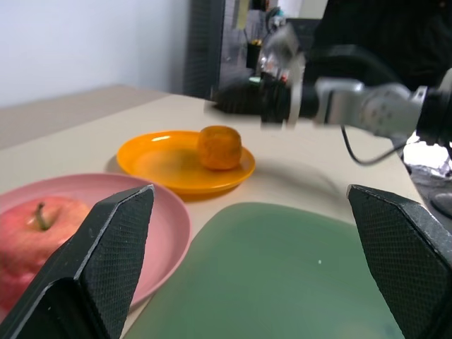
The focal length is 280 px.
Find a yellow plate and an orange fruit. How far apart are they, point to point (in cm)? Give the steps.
Yellow plate: at (161, 164), depth ≈ 41.0 cm
Orange fruit: at (219, 147), depth ≈ 38.2 cm
Difference across the image ≈ 8.9 cm
Depth difference = 41.0 - 38.2 = 2.8 cm
Distance = sqrt(difference across the image^2 + depth difference^2) = sqrt(8.9^2 + 2.8^2) = 9.3 cm
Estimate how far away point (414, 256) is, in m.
0.067
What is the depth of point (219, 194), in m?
0.359
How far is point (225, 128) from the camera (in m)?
0.392
